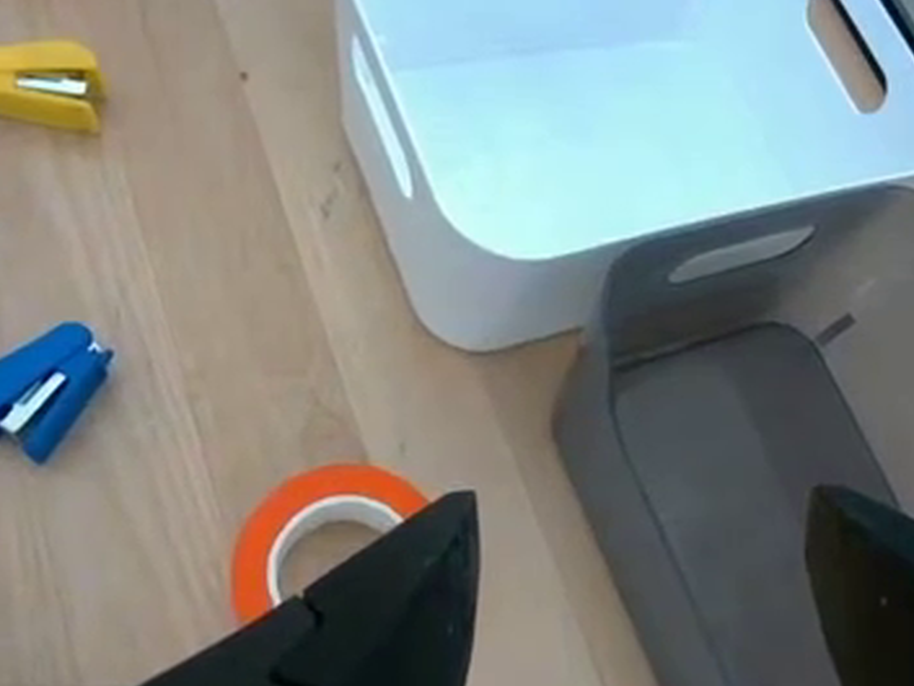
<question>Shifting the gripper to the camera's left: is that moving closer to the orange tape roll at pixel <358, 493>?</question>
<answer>yes</answer>
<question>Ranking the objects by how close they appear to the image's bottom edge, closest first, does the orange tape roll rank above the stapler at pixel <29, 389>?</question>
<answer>yes</answer>
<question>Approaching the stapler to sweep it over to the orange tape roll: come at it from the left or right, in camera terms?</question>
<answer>left</answer>
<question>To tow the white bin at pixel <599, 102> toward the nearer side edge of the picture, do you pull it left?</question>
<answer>no</answer>
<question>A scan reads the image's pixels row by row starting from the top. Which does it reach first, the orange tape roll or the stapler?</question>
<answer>the stapler</answer>
